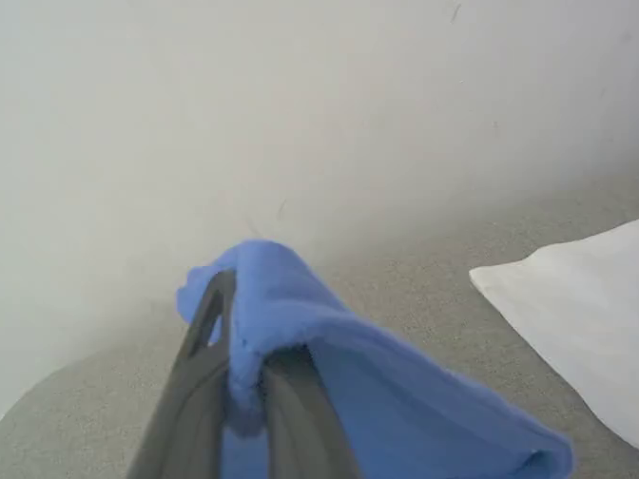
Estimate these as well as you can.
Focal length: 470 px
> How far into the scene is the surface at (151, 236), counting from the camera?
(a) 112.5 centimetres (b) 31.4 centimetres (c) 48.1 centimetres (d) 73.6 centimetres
(c) 48.1 centimetres
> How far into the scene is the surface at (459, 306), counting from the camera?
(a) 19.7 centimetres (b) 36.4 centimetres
(b) 36.4 centimetres
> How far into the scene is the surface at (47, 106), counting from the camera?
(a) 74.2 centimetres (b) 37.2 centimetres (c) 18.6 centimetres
(b) 37.2 centimetres
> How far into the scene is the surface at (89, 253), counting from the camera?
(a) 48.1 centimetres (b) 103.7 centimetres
(a) 48.1 centimetres
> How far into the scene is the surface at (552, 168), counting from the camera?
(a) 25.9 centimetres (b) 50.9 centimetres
(b) 50.9 centimetres
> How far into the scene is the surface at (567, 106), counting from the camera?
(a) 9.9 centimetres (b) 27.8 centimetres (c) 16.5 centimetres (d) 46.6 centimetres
(d) 46.6 centimetres
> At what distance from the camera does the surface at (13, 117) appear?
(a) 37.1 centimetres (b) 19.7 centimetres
(a) 37.1 centimetres
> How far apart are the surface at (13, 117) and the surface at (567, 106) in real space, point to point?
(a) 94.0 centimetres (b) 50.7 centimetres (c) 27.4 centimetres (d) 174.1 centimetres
(b) 50.7 centimetres
